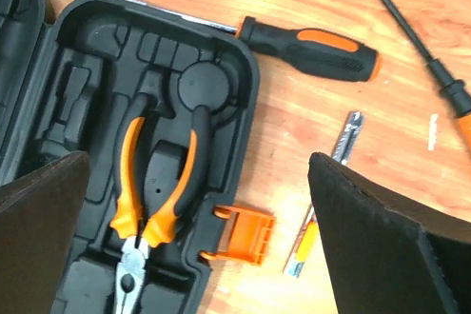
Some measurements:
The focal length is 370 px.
Q: Would you need to add to the black tool case at [18, 87]'s x-coordinate to reach the centre's x?
A: Yes.
Q: With columns numbered from the left edge, is the column shift that would bring the black tool case at [18, 87] to the centre positive or negative?
A: Positive.
